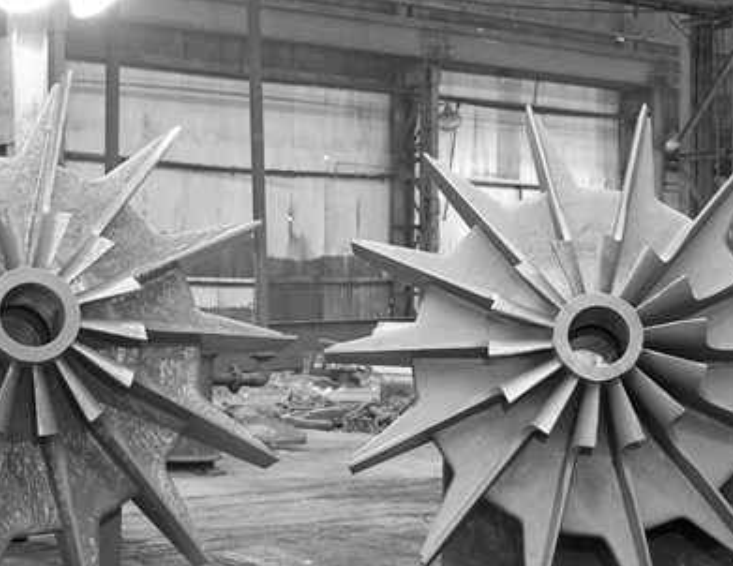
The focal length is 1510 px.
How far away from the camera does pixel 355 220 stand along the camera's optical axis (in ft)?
81.3

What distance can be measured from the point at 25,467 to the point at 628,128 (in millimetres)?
23912

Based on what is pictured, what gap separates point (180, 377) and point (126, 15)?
52.6 ft

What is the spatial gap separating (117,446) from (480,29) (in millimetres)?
21282

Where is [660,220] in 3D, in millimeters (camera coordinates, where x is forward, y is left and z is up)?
(6405, -1240, 265)

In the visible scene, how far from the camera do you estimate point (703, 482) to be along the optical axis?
5.99m

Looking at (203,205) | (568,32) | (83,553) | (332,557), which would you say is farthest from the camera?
(568,32)

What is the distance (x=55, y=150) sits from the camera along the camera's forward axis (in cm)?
583

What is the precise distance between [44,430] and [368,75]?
2025 cm

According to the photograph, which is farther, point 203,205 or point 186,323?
point 203,205

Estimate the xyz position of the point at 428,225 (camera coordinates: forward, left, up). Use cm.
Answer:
(2451, -100, 93)

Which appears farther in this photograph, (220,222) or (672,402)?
(220,222)

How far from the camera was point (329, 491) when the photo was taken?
32.9ft

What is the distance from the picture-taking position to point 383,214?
25202mm

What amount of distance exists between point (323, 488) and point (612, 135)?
19117mm

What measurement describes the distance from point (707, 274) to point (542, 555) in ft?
4.61

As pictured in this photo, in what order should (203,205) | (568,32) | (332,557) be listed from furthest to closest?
(568,32) → (203,205) → (332,557)

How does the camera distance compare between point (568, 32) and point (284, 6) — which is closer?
point (284, 6)

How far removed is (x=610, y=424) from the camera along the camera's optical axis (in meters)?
5.92

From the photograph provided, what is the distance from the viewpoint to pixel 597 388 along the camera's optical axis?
583cm

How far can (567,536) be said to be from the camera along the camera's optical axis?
6.37m

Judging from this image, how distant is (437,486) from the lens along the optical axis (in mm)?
10502

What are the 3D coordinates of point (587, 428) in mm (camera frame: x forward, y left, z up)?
(5767, -839, -551)
